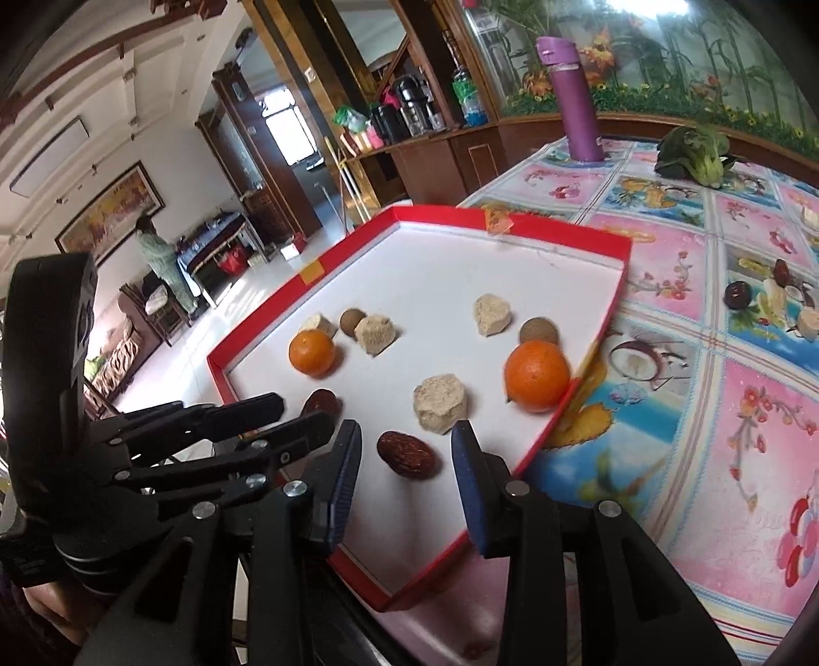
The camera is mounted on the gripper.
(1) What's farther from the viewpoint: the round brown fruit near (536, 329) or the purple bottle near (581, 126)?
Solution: purple bottle
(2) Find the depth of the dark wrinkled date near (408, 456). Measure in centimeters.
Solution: 13.7
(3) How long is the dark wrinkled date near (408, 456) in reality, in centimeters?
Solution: 3.1
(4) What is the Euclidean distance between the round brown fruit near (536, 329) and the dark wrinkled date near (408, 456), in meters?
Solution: 0.094
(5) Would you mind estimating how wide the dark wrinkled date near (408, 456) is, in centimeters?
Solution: 1.9
